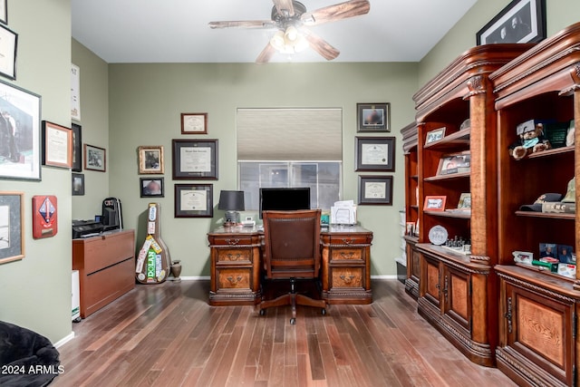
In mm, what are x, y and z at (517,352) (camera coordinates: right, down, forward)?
(1432, 1000, 1717)

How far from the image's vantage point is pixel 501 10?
240cm

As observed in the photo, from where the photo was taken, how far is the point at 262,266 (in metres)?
3.22

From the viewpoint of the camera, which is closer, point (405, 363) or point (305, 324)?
point (405, 363)

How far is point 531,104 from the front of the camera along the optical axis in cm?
189

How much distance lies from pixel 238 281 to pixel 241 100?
2.46m

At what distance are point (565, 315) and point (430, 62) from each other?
10.5 ft

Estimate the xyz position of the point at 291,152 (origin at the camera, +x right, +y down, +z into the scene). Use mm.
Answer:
(19, -579, 3865)

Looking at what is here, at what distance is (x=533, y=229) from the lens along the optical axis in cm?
188

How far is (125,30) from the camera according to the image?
311 cm

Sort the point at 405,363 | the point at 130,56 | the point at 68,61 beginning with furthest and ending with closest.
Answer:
the point at 130,56, the point at 68,61, the point at 405,363

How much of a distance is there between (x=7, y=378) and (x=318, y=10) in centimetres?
292

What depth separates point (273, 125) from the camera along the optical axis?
3883 mm

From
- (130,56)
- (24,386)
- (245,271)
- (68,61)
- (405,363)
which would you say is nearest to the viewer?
(24,386)

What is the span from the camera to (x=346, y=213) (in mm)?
3545

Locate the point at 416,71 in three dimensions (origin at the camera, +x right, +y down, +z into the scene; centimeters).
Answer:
(180, -174, 388)

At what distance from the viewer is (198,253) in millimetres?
3854

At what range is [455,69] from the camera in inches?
82.1

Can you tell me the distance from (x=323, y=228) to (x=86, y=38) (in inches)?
143

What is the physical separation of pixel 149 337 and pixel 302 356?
1314 mm

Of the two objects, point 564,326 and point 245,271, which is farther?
point 245,271

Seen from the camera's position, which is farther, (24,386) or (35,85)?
(35,85)

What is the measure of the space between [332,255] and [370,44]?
8.64 ft
